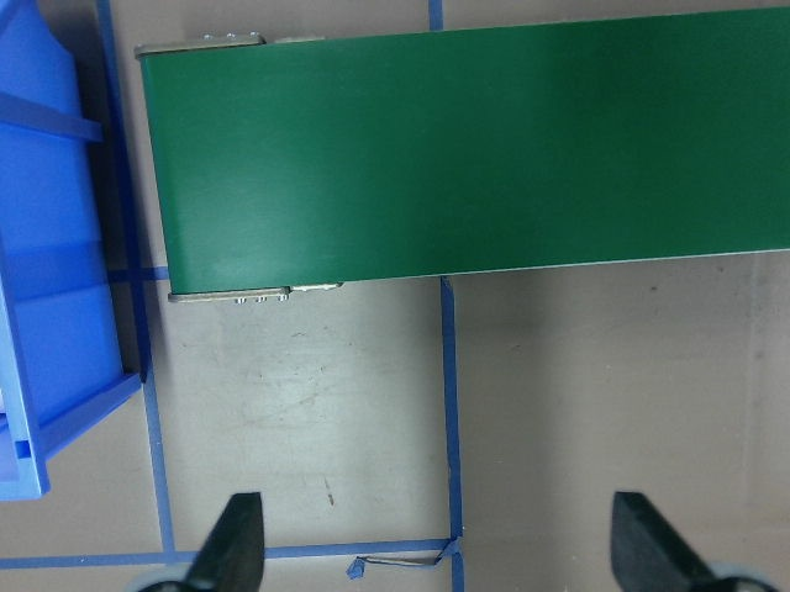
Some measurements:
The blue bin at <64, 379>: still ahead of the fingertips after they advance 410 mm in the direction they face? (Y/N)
N.
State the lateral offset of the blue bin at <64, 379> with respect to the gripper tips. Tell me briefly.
Laterally, the blue bin at <64, 379> lies away from the gripper tips by 9 in left.
